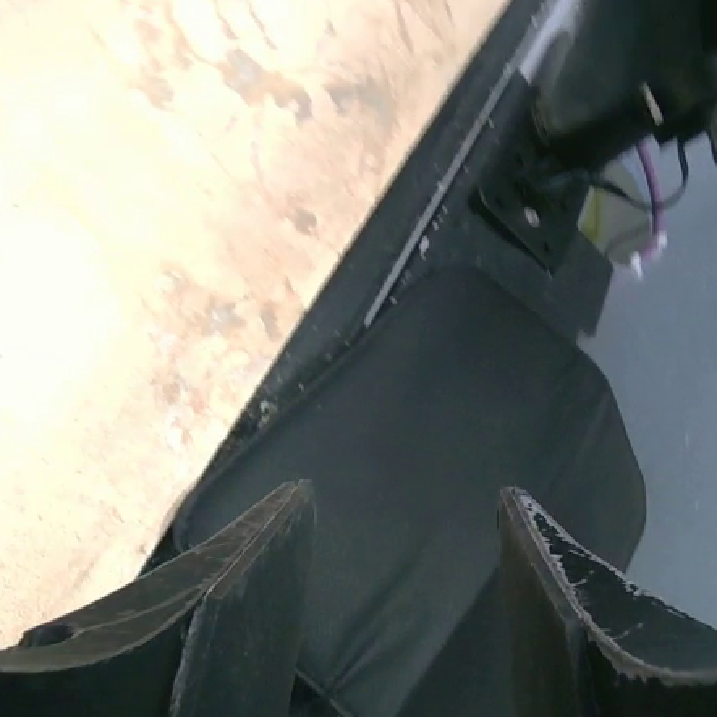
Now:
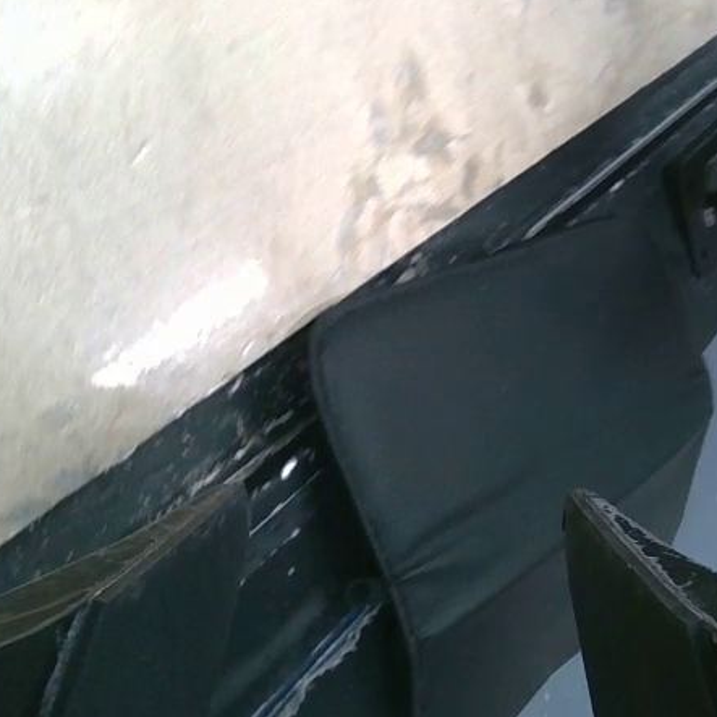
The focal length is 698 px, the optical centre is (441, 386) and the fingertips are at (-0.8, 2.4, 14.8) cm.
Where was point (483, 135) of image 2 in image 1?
[264, 283]
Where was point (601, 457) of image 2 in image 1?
[504, 476]
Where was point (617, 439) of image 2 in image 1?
[517, 460]
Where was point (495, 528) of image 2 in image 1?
[416, 601]
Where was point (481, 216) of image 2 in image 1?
[311, 338]
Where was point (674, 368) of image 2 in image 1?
[549, 371]
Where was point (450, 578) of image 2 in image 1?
[384, 666]
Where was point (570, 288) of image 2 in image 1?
[418, 353]
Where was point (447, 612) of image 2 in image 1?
[394, 696]
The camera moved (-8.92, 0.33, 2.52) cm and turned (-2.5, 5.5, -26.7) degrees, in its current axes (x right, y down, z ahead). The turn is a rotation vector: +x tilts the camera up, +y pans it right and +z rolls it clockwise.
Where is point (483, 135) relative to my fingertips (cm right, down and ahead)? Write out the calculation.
Match in image 1: (264, 283)
Lens distortion: small
With the camera's turn undone = (264, 283) rotated by (2.5, -5.5, 26.7) degrees = (267, 163)
Shift in x = 267 − 483 = -216 px
Pixels from centre = 267 − 441 = -174 px
Depth = (focal length × move right − pixels from centre × move ahead) ÷ shift = (698 × (-8.92) − (-174) × 2.52) ÷ (-216) = (-6226.16 − (-438.48)) ÷ (-216) = -5787.68 ÷ (-216) = 26.8 cm
Right of the camera = (x − centre x) × depth ÷ focal length = (483 − 441) × 26.8 ÷ 698 = 1.6 cm
Down from the camera = (y − centre y) × depth ÷ focal length = (135 − 386) × 26.8 ÷ 698 = -9.6 cm
Offset = (right, down, depth) − fingertips = (1.6, -9.6, 26.8) − (-0.8, 2.4, 14.8) = (2.4, -12.0, 12.0) cm
Between the fingers? no
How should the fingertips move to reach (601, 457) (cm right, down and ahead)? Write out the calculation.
Match in image 1: (504, 476)
Lens distortion: small
With the camera's turn undone = (504, 476) rotated by (2.5, -5.5, 26.7) degrees = (399, 449)
Shift in x = 399 − 601 = -202 px
Pixels from centre = 399 − 441 = -42 px
Depth = (focal length × move right − pixels from centre × move ahead) ÷ shift = (698 × (-8.92) − (-42) × 2.52) ÷ (-202) = (-6226.16 − (-105.84)) ÷ (-202) = -6120.32 ÷ (-202) = 30.3 cm
Right of the camera = (x − centre x) × depth ÷ focal length = (601 − 441) × 30.3 ÷ 698 = 6.9 cm
Down from the camera = (y − centre y) × depth ÷ focal length = (457 − 386) × 30.3 ÷ 698 = 3.1 cm
Offset = (right, down, depth) − fingertips = (6.9, 3.1, 30.3) − (-0.8, 2.4, 14.8) = (7.7, 0.7, 15.5) cm
Between the fingers? no
